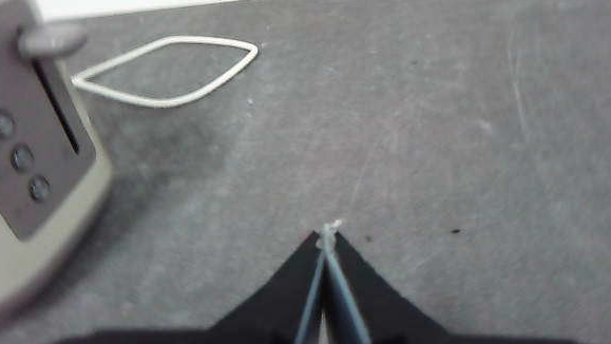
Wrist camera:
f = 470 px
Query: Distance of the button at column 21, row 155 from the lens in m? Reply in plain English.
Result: Depth: 0.253 meters.
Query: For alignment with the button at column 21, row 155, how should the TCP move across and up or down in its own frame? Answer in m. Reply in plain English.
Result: It's 0.165 meters to the left and 0.023 meters down.
